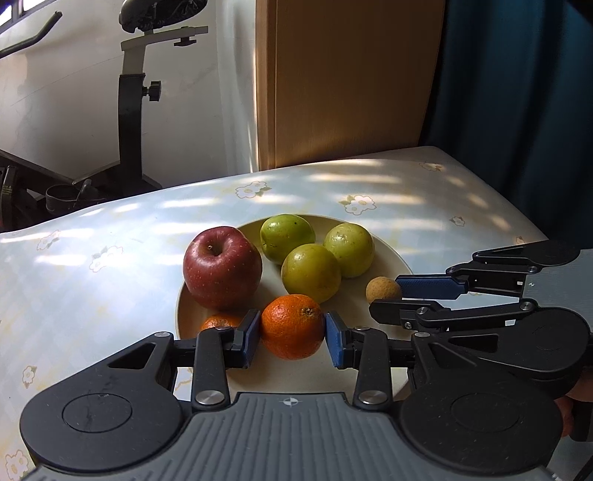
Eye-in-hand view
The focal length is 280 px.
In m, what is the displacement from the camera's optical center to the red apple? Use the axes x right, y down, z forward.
(-0.047, 0.012, 0.185)

